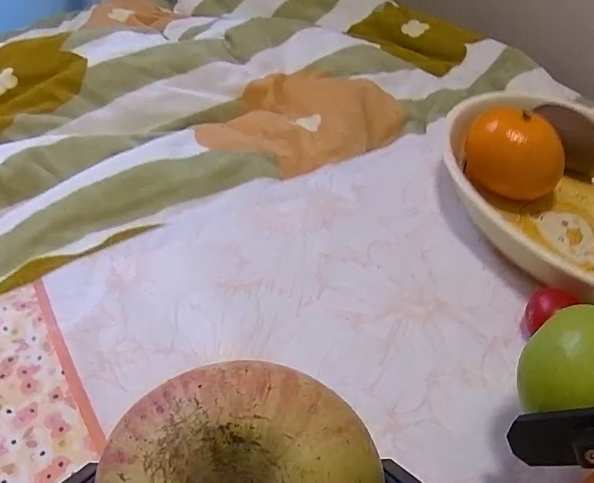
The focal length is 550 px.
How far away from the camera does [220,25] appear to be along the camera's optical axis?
876 millimetres

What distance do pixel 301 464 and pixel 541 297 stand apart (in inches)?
7.06

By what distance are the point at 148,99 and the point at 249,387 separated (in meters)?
0.676

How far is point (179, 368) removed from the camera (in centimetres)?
23.3

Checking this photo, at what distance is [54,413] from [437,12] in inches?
50.39

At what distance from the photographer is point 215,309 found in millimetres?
259

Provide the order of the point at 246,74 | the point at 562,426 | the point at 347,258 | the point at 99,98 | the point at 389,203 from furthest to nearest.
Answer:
the point at 246,74
the point at 99,98
the point at 389,203
the point at 347,258
the point at 562,426

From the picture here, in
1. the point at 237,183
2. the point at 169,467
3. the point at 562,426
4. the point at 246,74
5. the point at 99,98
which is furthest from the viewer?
the point at 246,74

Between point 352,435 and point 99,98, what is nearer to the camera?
point 352,435

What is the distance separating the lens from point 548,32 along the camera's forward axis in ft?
3.303

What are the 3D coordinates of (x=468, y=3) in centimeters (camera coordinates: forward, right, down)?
(114.3, 39.7, -55.9)

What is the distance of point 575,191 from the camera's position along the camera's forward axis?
1.111 ft

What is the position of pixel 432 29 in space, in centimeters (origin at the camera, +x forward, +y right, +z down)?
(91.6, 24.5, -38.6)

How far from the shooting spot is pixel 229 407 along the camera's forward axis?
0.381 feet

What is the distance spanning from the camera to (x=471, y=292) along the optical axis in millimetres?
274

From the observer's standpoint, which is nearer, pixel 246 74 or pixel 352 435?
pixel 352 435

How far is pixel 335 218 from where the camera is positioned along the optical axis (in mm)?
307

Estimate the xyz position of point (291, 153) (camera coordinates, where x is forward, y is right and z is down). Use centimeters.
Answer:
(67.0, -0.5, -10.8)

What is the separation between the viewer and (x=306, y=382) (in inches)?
4.99

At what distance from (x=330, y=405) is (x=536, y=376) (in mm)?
90

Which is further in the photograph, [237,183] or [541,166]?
[237,183]

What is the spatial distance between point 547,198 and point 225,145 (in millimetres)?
430

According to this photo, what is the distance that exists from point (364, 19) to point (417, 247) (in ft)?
2.660
